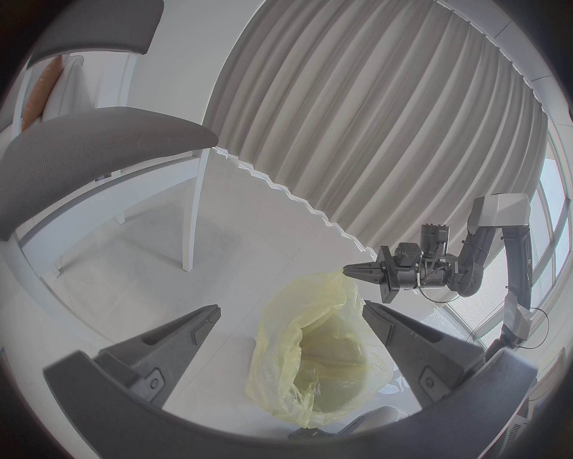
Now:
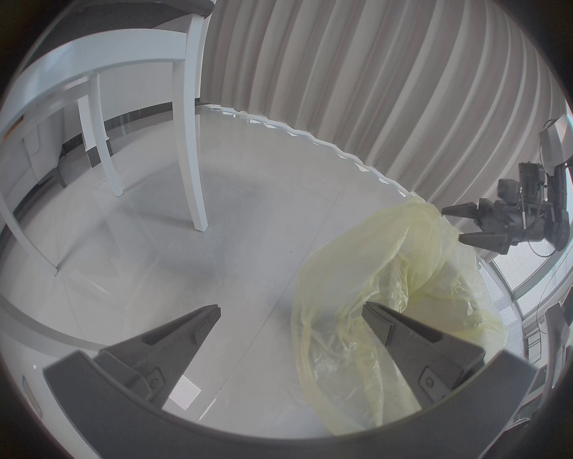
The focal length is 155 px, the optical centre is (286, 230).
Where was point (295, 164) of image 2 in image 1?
[267, 219]
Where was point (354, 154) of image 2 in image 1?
[323, 211]
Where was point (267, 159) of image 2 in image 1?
[245, 213]
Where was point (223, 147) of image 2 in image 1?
[211, 194]
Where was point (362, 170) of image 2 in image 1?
[327, 225]
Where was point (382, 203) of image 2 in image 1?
[336, 258]
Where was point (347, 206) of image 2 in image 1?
[302, 261]
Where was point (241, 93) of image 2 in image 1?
[237, 139]
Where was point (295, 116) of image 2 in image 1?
[277, 171]
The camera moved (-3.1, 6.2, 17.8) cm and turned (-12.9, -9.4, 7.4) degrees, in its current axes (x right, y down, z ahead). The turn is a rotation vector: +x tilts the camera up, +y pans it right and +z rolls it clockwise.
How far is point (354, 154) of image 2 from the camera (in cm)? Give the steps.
Match in image 1: (323, 211)
Lens distortion: too large to triangulate
Depth by eye ≈ 109.3 cm
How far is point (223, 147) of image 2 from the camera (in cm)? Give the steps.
Match in image 1: (211, 194)
Lens distortion: too large to triangulate
Depth by eye ≈ 70.7 cm
